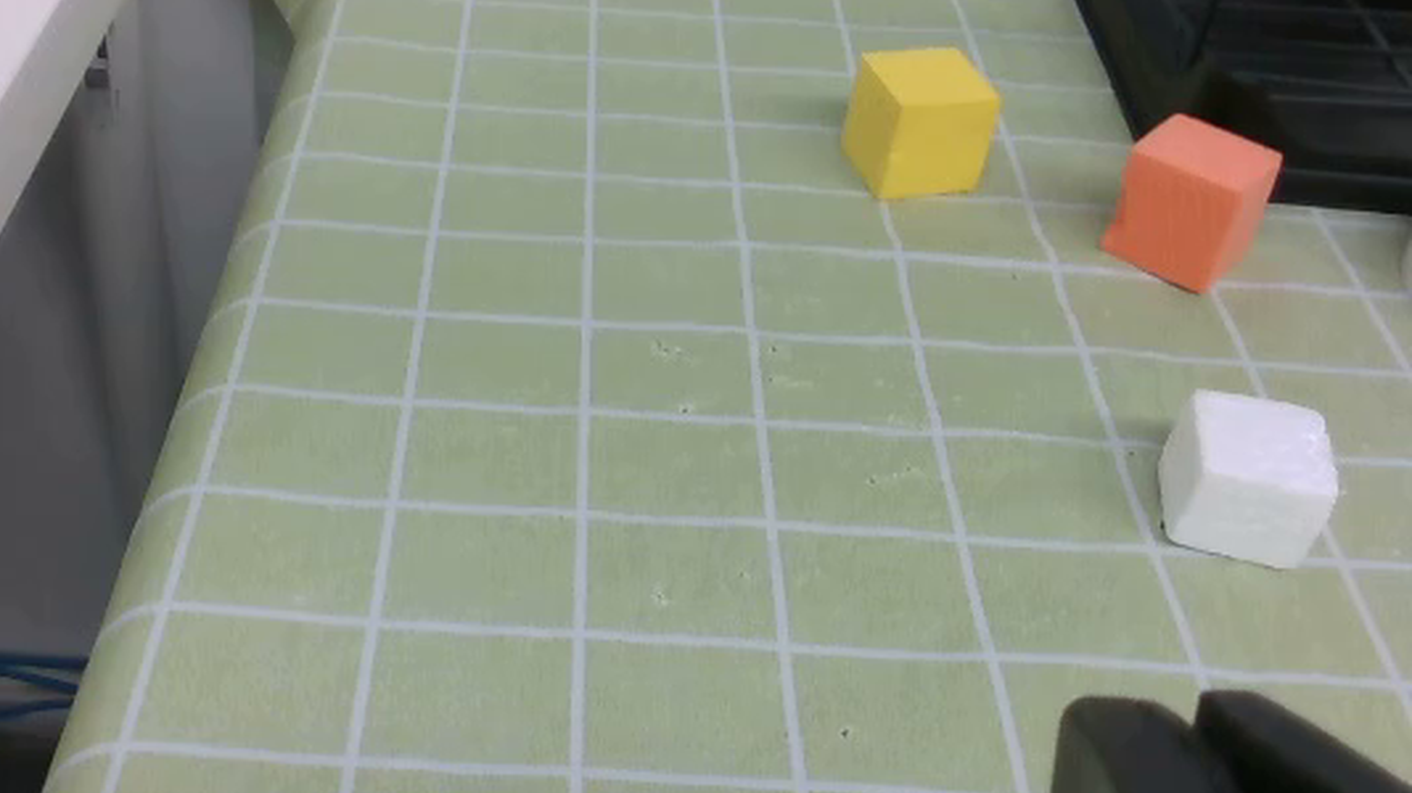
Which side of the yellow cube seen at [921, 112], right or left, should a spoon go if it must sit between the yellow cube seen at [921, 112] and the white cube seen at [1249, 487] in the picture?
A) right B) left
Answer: A
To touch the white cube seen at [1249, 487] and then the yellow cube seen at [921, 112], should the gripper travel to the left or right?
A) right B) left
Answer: B
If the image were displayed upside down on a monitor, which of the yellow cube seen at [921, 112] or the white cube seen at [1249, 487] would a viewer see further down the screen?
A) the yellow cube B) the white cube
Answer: A
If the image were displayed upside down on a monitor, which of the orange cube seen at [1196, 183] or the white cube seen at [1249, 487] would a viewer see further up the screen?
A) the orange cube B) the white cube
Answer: B
